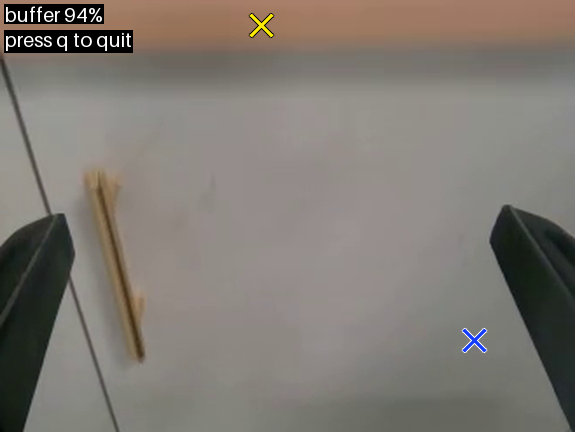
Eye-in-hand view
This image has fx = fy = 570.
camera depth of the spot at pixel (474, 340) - 41.7 centimetres.
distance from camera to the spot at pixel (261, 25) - 24.4 centimetres.
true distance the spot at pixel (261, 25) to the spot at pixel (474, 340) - 28.2 centimetres.
